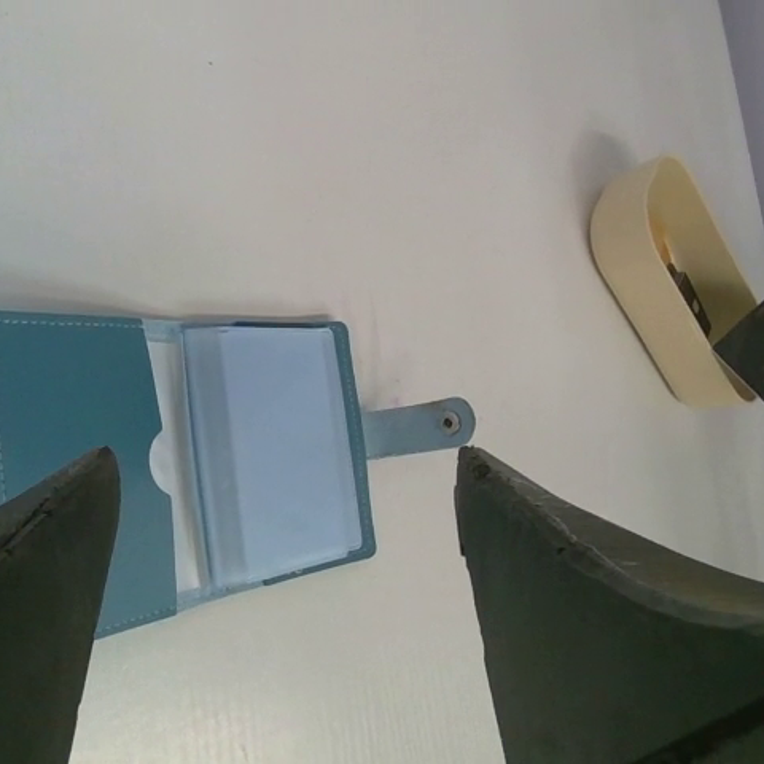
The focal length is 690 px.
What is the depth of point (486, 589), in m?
0.127
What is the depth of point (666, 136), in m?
0.580
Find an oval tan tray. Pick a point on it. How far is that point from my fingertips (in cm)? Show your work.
Where the fingertips would meet: at (286, 467), depth ≈ 14.9 cm
Oval tan tray: at (643, 231), depth ≈ 43.1 cm
Ahead = object depth − fingertip depth = 43.1 − 14.9 = 28.2 cm
Right of the fingertips ≈ 22.4 cm
Down from the fingertips ≈ -11.5 cm
Straight-line distance = √(ahead² + right² + down²) = √(28.2² + 22.4² + (-11.5)²) = 37.8 cm
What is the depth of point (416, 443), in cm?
29.9
